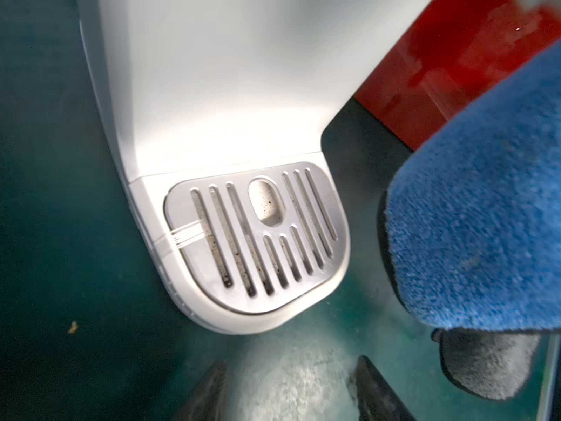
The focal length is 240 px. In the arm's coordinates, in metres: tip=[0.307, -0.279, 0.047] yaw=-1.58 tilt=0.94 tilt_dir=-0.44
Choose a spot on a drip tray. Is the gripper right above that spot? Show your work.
Drip tray: at (258, 227)
Going straight down, the gripper lands at: (258, 340)
Error right in the picture ~ -0.010 m
Error up in the picture ~ 0.051 m
Picture right, in the arm's axes = (cos(yaw), sin(yaw)) = (cos(-1.58), sin(-1.58)) = (-0.009, -1.000)
Picture up, in the arm's axes = (-sin(yaw), cos(yaw)) = (1.000, -0.009)
Move = error right * picture right + error up * picture up = -0.010 * (-0.009, -1.000) + 0.051 * (1.000, -0.009) = (0.051, 0.010) m
Goal = tip + move = (0.307, -0.279) + (0.051, 0.010) = (0.358, -0.269) m
Length of the move = sqrt(0.051**2 + 0.010**2) = 0.052 m
Lined up (within 0.02 m)? 0.052 >= 0.02, so no
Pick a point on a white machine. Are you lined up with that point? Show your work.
White machine: at (225, 82)
Going straight down, the gripper lands at: (258, 340)
Error right in the picture ~ -0.041 m
Error up in the picture ~ 0.089 m
Picture right, in the arm's axes = (cos(yaw), sin(yaw)) = (cos(-1.58), sin(-1.58)) = (-0.009, -1.000)
Picture up, in the arm's axes = (-sin(yaw), cos(yaw)) = (1.000, -0.009)
Move = error right * picture right + error up * picture up = -0.041 * (-0.009, -1.000) + 0.089 * (1.000, -0.009) = (0.089, 0.040) m
Goal = tip + move = (0.307, -0.279) + (0.089, 0.040) = (0.396, -0.239) m
Length of the move = sqrt(0.089**2 + 0.040**2) = 0.098 m
Lined up (within 0.02 m)? 0.098 >= 0.02, so no
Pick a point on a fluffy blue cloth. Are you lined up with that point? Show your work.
Fluffy blue cloth: at (557, 116)
Going straight down, the gripper lands at: (258, 340)
Error right in the picture ~ 0.041 m
Error up in the picture ~ 0.062 m
Picture right, in the arm's axes = (cos(yaw), sin(yaw)) = (cos(-1.58), sin(-1.58)) = (-0.009, -1.000)
Picture up, in the arm's axes = (-sin(yaw), cos(yaw)) = (1.000, -0.009)
Move = error right * picture right + error up * picture up = 0.041 * (-0.009, -1.000) + 0.062 * (1.000, -0.009) = (0.062, -0.042) m
Goal = tip + move = (0.307, -0.279) + (0.062, -0.042) = (0.369, -0.321) m
Length of the move = sqrt(0.062**2 + (-0.042)**2) = 0.075 m
Lined up (within 0.02 m)? 0.075 >= 0.02, so no
